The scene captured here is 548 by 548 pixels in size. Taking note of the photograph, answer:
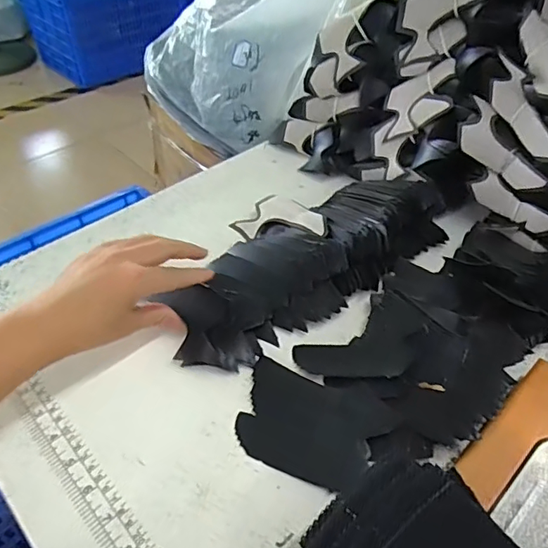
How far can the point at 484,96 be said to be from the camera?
0.463 m

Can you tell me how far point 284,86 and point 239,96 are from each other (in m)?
0.067

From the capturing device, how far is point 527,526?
1.004 feet

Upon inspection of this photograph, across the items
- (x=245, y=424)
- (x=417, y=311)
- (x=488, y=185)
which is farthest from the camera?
(x=488, y=185)

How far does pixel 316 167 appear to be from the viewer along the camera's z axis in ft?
1.943

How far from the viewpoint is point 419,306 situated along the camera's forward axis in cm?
42.0

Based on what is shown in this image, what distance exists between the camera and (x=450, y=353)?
391 millimetres

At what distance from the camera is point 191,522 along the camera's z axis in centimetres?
33.2

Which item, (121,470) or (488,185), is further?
(488,185)

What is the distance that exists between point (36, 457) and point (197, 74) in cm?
60.2

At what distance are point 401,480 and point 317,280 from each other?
0.200m

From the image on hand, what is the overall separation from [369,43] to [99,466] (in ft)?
1.528

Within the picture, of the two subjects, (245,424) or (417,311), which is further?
(417,311)

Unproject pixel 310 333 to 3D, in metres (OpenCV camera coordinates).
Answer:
(0.031, 0.050, 0.431)

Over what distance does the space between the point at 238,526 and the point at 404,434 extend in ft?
0.422

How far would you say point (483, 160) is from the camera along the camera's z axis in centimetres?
47.3

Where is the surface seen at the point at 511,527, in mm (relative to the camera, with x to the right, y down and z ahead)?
(145, 154, 308)

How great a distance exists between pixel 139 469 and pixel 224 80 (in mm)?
557

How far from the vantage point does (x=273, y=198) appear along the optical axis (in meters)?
0.529

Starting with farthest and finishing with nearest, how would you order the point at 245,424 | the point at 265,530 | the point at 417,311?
the point at 417,311
the point at 245,424
the point at 265,530

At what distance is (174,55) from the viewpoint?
2.669ft

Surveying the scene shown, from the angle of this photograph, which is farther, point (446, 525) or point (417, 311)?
point (417, 311)

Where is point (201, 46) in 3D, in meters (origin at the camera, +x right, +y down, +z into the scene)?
(-0.109, -0.344, 0.761)
